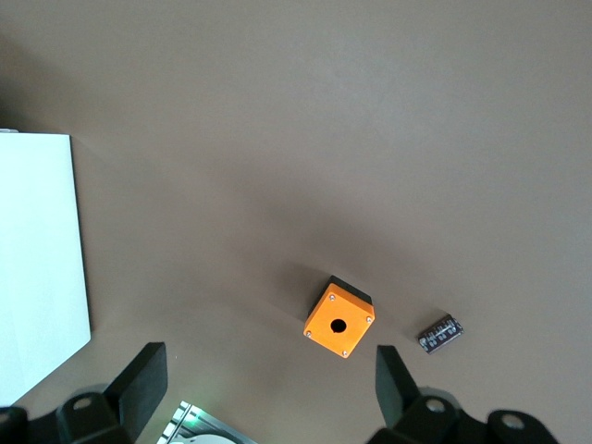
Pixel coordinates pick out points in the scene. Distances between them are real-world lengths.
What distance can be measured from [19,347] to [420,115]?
24.35 inches

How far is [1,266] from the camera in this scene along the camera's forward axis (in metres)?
0.441

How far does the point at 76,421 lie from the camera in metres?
0.098

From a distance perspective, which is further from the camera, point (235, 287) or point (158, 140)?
point (235, 287)

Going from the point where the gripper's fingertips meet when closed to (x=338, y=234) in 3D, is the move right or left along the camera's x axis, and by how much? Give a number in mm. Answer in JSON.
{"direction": "right", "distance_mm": 69}

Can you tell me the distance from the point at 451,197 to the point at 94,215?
0.547 metres

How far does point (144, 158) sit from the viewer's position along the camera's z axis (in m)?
0.540

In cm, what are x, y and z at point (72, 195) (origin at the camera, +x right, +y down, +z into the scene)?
(-35.7, -4.4, 56.2)

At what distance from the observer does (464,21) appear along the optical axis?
0.442 meters

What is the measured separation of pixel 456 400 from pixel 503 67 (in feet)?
1.619

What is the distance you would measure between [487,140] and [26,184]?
614mm

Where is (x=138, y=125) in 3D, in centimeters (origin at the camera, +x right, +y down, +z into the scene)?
(-23.8, -14.6, 52.9)

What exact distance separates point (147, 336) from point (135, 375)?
1.814 feet

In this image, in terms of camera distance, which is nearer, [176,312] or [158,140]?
[158,140]

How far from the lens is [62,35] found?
51.2 cm

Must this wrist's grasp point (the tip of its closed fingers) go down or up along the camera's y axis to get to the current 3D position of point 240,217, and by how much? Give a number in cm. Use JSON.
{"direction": "up", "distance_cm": 6.8}

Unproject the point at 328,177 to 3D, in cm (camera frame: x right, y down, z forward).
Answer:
(4.3, -6.6, 51.0)

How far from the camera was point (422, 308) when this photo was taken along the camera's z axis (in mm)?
537

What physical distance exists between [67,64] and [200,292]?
395mm

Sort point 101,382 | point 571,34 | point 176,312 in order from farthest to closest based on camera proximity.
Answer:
point 101,382 > point 176,312 > point 571,34

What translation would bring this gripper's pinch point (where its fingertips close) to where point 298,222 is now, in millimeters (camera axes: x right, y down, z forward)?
(11, -61, 368)

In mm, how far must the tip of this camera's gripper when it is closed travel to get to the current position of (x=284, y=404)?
513

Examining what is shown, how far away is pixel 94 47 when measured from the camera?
0.510 metres

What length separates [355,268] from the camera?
53.7 cm

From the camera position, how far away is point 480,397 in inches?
22.01

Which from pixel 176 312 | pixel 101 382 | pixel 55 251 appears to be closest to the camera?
pixel 55 251

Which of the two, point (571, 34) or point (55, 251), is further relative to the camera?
point (55, 251)
